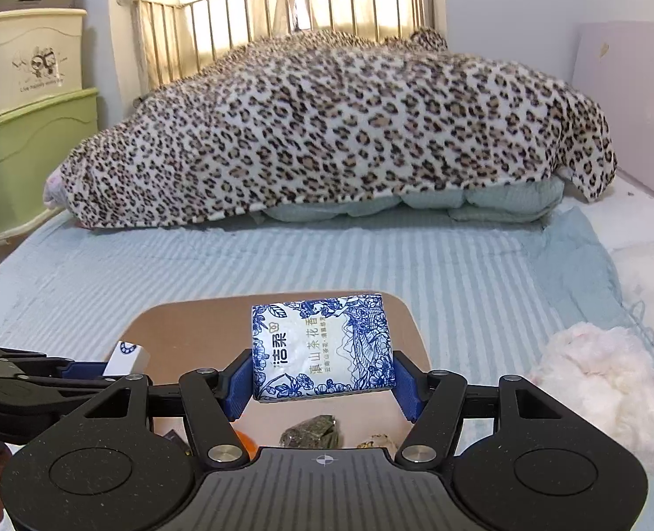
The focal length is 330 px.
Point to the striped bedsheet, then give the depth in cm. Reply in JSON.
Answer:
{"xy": [370, 259], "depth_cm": 57.4}

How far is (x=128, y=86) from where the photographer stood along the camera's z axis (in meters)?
1.207

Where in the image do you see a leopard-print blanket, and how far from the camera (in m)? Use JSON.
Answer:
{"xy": [348, 136], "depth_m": 0.573}

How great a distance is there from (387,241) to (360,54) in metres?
0.423

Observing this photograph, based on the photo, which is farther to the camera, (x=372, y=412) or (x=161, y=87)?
(x=161, y=87)

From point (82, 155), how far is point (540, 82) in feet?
3.846

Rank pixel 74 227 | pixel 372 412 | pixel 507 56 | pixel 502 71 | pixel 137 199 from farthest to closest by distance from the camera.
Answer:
pixel 507 56 > pixel 74 227 > pixel 137 199 > pixel 502 71 > pixel 372 412

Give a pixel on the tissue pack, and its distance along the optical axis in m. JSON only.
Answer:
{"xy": [322, 347], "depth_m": 0.127}

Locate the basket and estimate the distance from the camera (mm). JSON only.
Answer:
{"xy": [185, 325], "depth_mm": 347}

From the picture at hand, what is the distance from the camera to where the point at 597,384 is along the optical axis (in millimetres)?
206

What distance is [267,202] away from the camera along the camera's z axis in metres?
0.668

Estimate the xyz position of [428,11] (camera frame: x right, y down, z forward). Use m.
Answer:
(0.438, -1.117, 1.069)

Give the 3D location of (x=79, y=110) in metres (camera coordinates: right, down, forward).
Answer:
(-1.076, -0.697, 1.017)

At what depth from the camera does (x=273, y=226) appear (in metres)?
0.703

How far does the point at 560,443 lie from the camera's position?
0.163 feet

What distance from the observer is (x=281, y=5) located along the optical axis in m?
1.417

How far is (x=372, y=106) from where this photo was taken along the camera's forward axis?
551 mm

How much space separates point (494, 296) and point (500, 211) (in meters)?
0.278

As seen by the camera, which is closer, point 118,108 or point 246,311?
point 246,311

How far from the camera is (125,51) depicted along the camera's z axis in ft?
3.688

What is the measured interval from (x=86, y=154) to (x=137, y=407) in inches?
39.51
